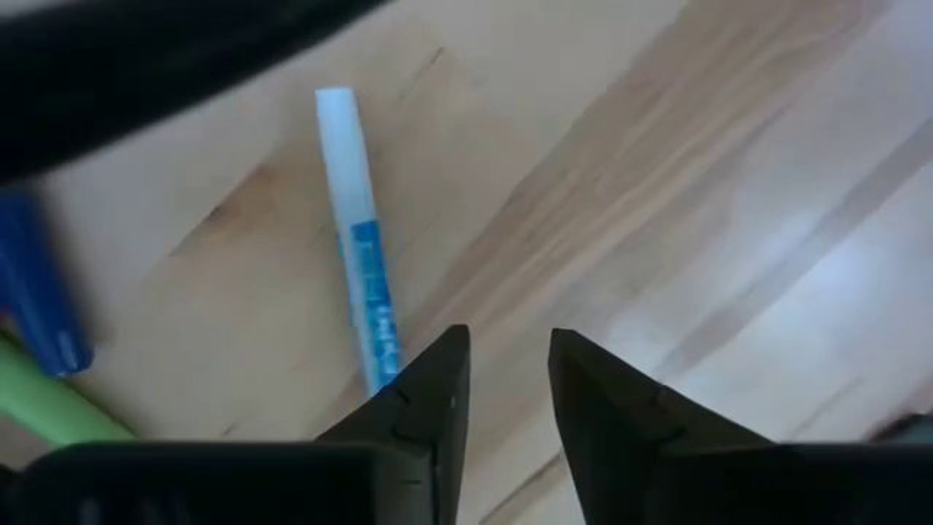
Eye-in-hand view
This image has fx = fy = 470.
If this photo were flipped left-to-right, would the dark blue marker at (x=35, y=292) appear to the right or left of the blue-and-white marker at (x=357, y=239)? Right
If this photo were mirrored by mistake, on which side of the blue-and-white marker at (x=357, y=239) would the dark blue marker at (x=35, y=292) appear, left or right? Right
